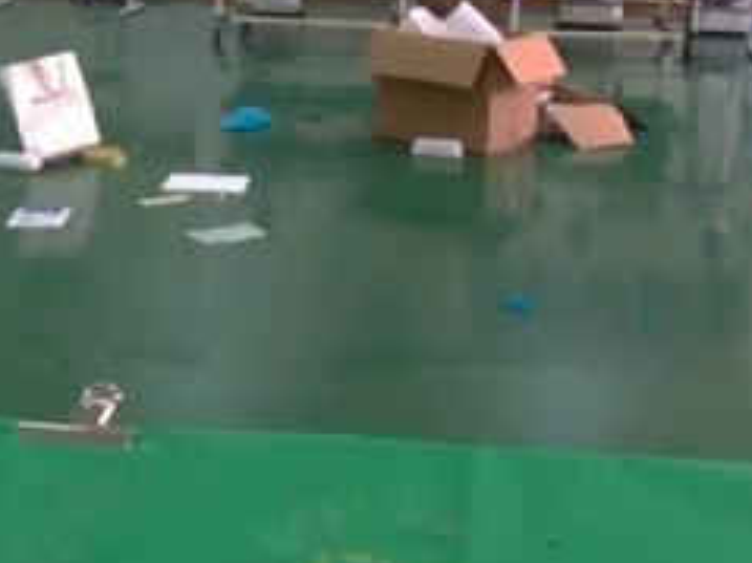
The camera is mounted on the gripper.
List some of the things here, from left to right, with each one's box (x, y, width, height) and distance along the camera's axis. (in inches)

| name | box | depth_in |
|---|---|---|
| metal binder clip | [16, 381, 119, 66] | 31.2 |
| brown cardboard box | [368, 28, 195, 126] | 166.3 |

